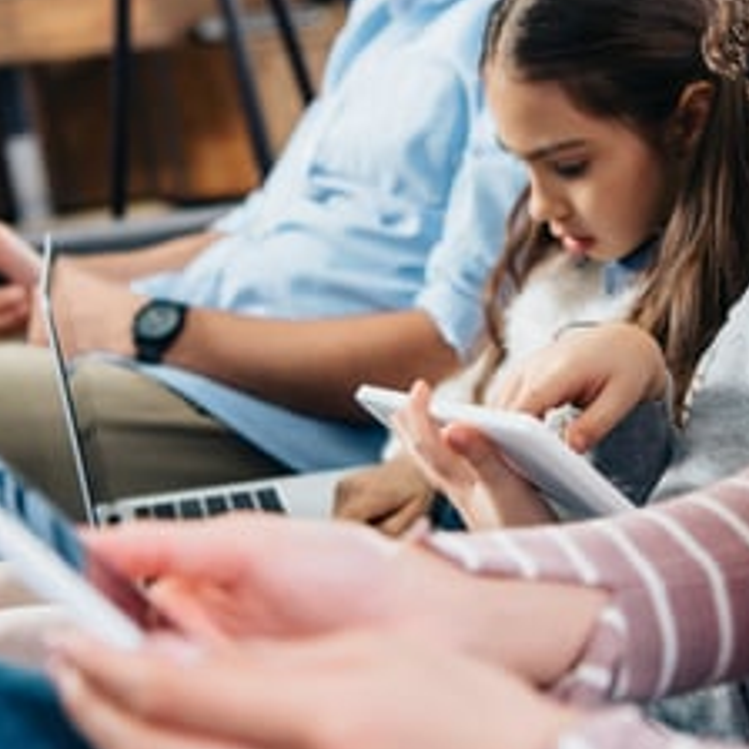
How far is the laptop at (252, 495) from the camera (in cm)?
131.3
